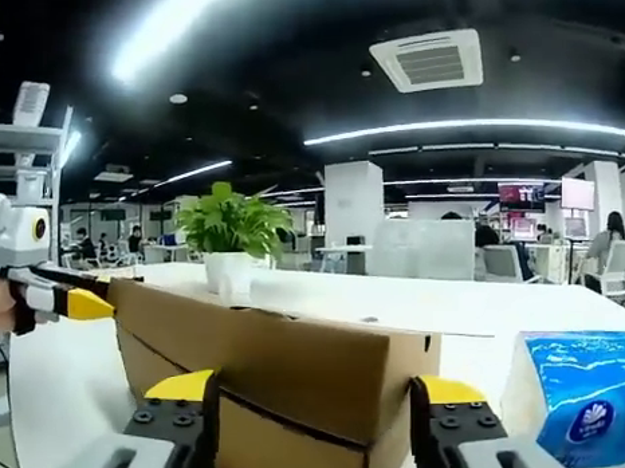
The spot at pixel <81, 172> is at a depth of 4.16 m.
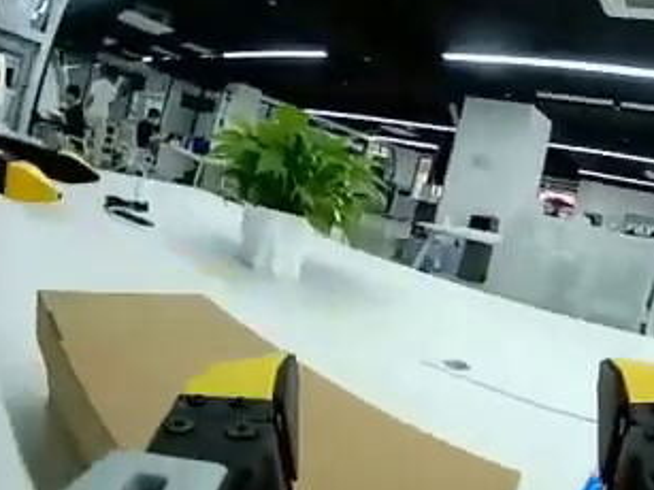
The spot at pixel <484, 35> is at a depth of 3.46 m.
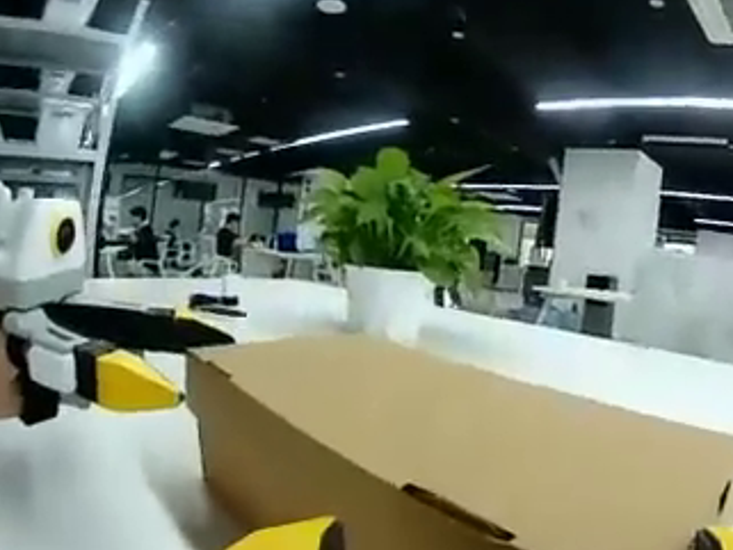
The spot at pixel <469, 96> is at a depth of 4.29 m.
